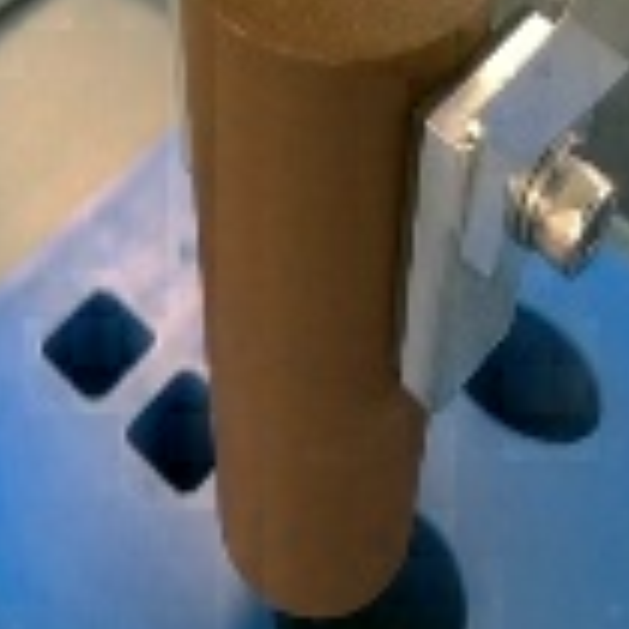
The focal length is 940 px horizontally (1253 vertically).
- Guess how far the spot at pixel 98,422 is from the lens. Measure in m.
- The camera is 0.23 metres from the spot at pixel 98,422.
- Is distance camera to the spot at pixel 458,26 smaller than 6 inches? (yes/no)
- yes
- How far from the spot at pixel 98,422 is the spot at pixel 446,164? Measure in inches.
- They're about 6 inches apart.
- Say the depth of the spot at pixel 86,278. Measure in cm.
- It's 25 centimetres away.
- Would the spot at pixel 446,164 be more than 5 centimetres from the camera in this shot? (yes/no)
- yes
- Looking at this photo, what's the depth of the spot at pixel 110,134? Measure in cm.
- About 36 centimetres.
